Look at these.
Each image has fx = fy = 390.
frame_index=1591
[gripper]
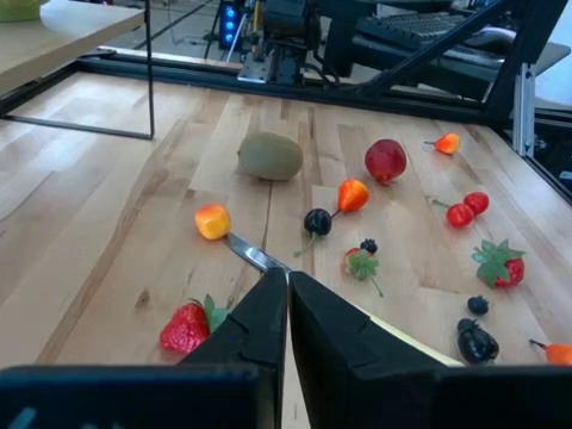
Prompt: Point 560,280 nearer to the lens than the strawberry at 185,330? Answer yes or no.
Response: No

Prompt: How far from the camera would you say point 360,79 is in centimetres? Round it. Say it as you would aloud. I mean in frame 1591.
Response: Eighty centimetres

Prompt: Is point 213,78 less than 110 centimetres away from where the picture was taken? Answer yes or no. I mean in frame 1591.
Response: Yes

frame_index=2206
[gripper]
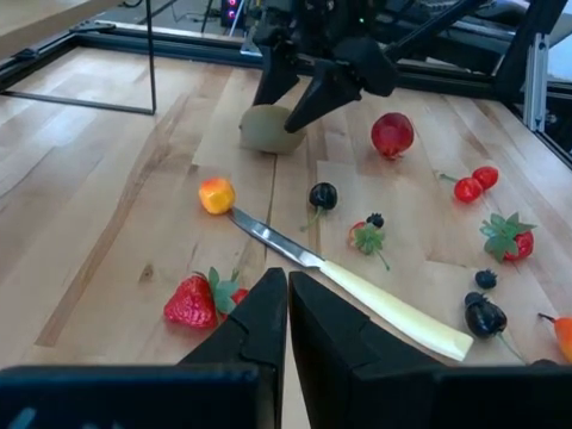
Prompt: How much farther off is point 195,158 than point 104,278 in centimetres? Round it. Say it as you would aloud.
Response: Fourteen centimetres

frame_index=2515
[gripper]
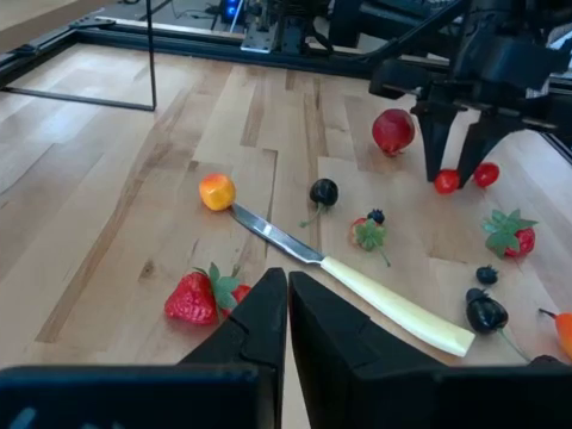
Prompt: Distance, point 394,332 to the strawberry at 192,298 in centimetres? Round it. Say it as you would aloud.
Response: Fourteen centimetres

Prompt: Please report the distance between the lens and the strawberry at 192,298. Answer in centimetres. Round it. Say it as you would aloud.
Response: Twenty-three centimetres

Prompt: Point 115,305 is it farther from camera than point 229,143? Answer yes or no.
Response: No

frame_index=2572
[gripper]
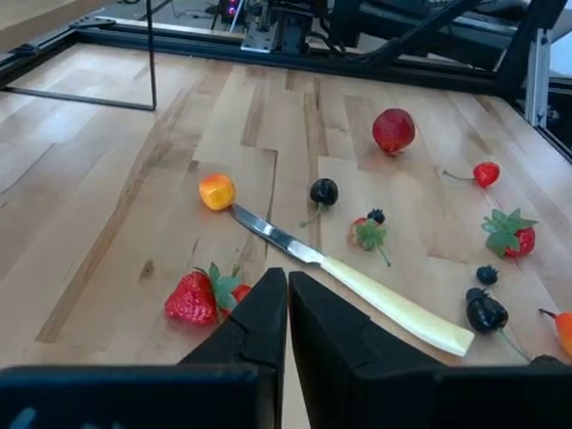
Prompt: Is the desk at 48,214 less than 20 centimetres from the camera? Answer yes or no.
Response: No

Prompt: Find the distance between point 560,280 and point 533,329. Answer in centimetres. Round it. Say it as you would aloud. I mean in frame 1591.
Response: Nine centimetres

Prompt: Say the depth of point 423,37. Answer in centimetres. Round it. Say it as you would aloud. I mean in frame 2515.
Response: Sixty-six centimetres

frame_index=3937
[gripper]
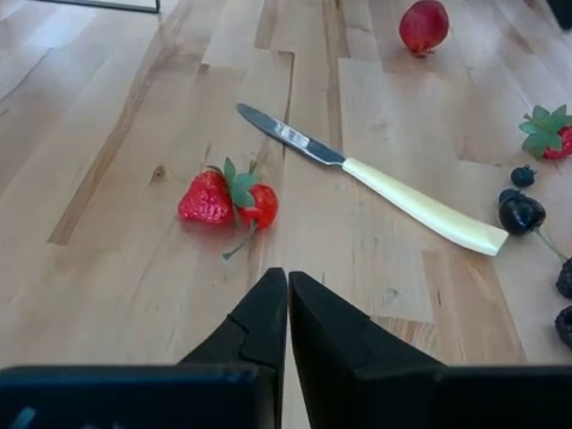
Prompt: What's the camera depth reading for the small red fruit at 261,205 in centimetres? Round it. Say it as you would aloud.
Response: Twenty-two centimetres

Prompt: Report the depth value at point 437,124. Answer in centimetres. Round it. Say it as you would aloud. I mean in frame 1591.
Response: Sixty-eight centimetres

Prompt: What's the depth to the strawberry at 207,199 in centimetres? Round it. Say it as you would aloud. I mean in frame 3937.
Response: Twenty-two centimetres

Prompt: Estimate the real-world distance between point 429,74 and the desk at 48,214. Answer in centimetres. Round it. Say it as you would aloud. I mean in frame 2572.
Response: Sixty-one centimetres

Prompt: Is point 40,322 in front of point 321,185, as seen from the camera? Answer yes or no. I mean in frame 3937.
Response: Yes

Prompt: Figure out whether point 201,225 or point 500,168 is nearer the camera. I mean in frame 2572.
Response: Point 201,225

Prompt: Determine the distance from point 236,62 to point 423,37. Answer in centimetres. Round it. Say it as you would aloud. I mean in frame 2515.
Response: Thirty-one centimetres

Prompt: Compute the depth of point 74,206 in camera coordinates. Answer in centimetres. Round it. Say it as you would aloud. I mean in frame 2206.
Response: Thirty-one centimetres

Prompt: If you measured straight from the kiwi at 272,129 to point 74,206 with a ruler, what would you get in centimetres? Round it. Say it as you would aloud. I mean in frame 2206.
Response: Twenty-one centimetres

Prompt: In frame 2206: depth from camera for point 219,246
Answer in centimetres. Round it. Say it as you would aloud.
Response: Thirty centimetres

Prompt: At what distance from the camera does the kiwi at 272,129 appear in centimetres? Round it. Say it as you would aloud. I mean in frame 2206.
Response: Forty-one centimetres

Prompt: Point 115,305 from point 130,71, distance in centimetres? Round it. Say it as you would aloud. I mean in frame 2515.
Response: Forty-three centimetres

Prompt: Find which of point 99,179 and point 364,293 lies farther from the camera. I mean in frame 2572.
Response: Point 99,179

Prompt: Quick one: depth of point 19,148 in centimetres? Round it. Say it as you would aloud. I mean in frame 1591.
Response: Forty-one centimetres

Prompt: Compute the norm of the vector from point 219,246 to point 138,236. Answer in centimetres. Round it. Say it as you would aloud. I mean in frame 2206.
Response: Six centimetres

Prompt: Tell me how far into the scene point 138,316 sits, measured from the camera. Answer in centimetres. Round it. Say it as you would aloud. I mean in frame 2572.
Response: Twenty-four centimetres

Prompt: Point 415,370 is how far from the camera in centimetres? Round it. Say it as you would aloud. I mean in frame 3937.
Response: Four centimetres

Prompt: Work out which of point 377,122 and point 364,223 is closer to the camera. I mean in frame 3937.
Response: Point 364,223

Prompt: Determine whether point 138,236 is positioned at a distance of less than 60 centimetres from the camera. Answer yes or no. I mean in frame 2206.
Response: Yes

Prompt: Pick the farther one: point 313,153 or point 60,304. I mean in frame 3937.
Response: Point 313,153

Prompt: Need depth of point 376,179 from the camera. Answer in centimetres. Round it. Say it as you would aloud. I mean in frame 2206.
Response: Forty-two centimetres

